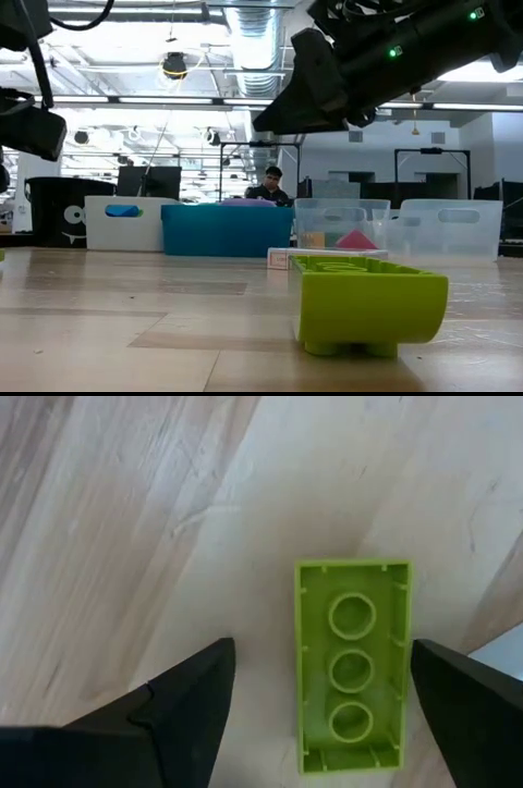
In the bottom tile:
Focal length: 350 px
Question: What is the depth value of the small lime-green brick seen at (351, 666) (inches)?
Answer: I'd say 3.8 inches.

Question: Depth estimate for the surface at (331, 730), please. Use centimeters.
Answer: Close to 9.4 centimeters.

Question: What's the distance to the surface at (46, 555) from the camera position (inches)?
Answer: Approximately 3.9 inches.

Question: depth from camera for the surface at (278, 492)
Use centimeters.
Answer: Maybe 9.3 centimeters.

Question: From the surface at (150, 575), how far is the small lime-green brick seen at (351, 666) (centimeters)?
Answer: Estimated: 6.0 centimeters.

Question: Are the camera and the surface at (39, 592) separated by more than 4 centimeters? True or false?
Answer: True.

